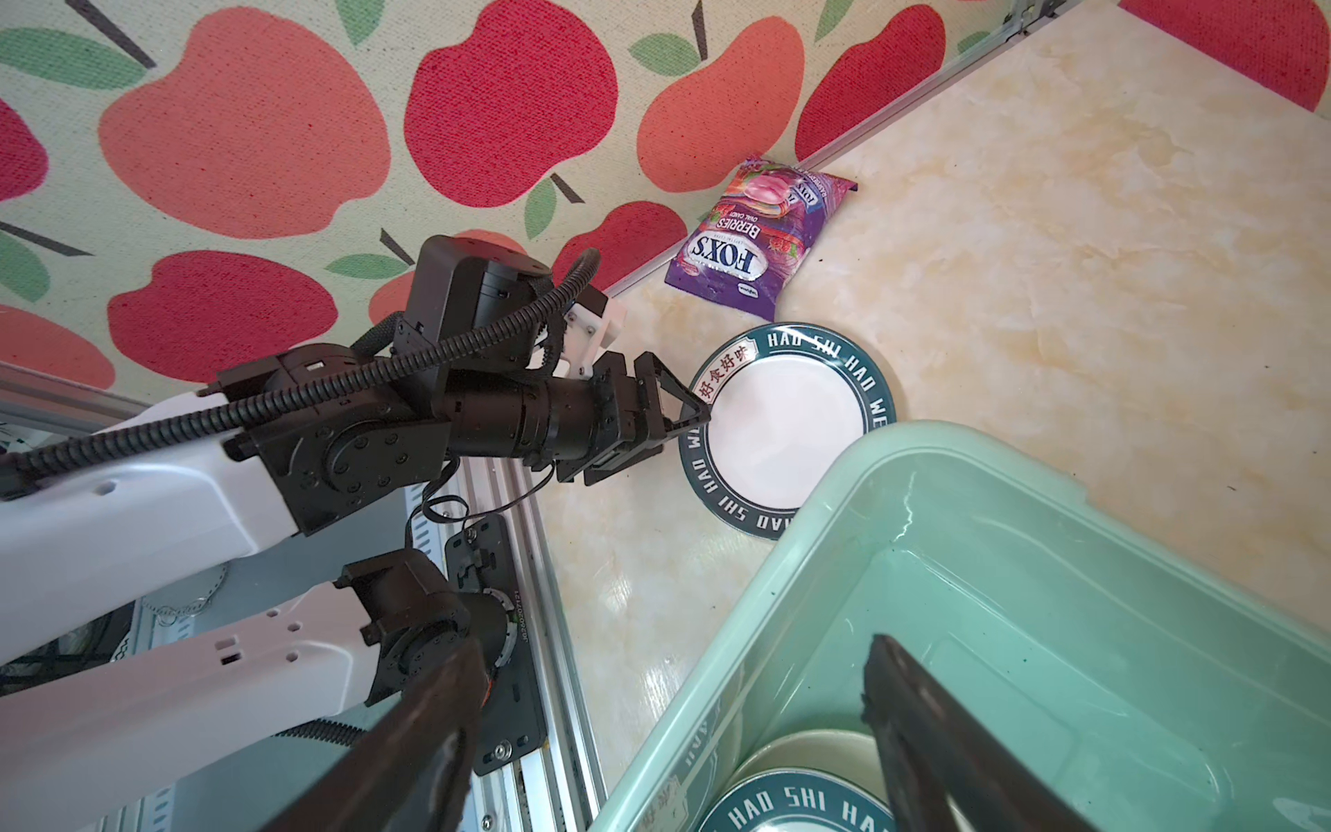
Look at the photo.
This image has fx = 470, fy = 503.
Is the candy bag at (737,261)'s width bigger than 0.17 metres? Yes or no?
No
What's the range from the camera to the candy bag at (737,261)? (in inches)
Approx. 18.0 inches
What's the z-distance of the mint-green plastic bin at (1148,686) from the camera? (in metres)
Approx. 0.246 metres
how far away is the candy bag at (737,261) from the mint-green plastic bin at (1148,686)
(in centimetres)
Approx. 39.0 centimetres
